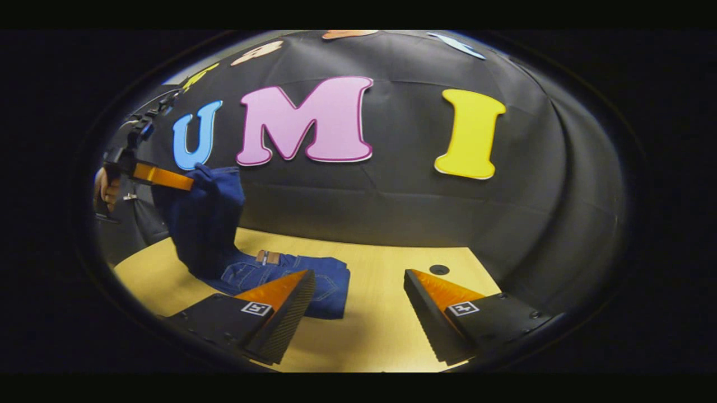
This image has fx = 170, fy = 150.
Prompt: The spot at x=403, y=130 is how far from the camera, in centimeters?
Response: 31.1 centimeters

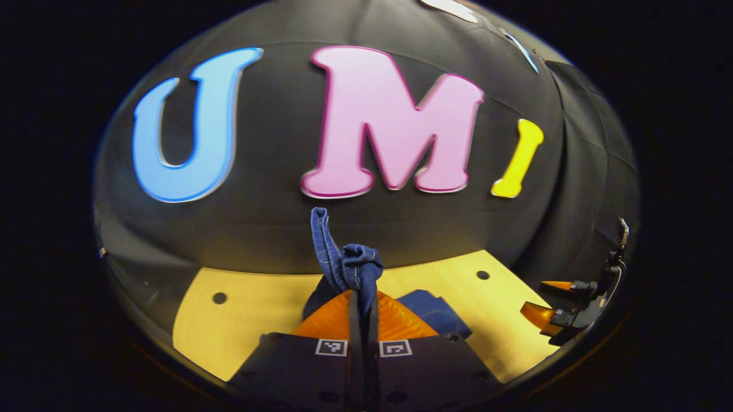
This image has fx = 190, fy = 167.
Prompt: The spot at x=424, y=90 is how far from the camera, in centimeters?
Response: 24.4 centimeters

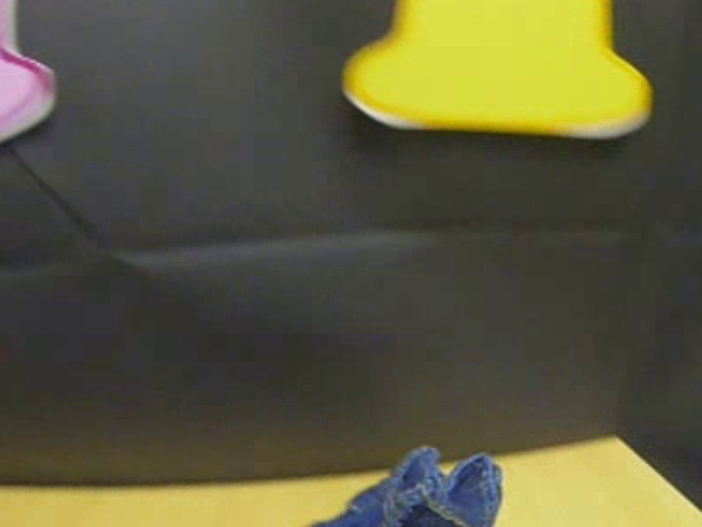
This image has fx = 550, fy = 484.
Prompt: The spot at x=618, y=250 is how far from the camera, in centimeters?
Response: 32.4 centimeters

